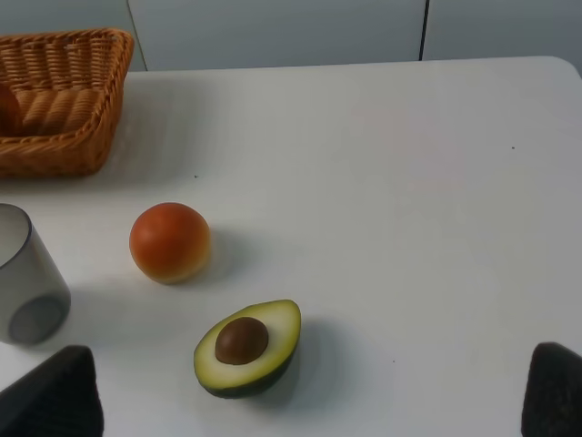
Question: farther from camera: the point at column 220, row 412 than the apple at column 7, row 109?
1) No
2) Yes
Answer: 1

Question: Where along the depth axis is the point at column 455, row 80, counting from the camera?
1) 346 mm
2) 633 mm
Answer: 2

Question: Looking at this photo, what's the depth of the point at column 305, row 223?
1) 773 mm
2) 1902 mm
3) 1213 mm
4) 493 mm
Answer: 4

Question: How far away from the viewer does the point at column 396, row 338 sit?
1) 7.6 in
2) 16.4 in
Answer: 2

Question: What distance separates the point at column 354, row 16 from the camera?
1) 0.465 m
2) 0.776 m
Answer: 2

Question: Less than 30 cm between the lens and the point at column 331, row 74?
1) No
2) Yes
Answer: 1

